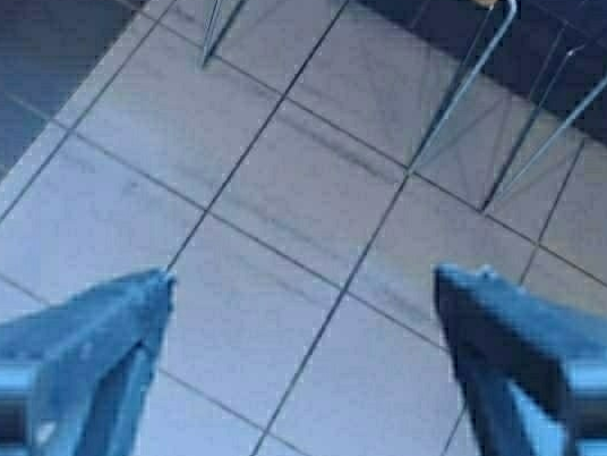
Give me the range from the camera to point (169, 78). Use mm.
1402 mm
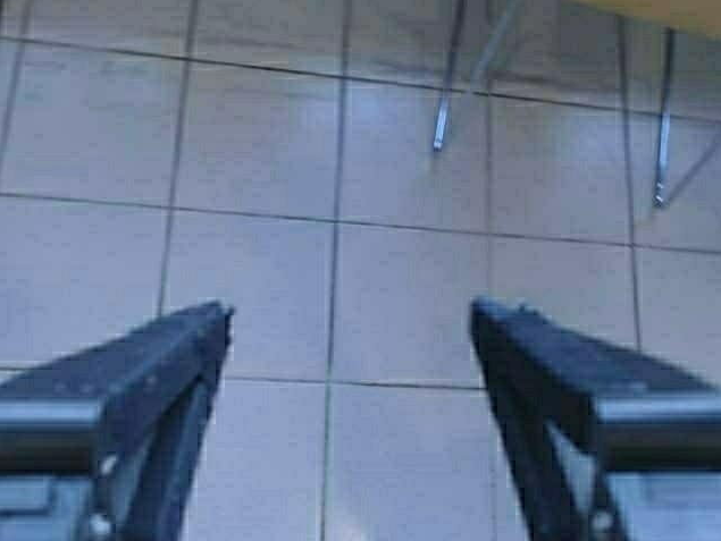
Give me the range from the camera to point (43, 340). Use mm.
1232 mm
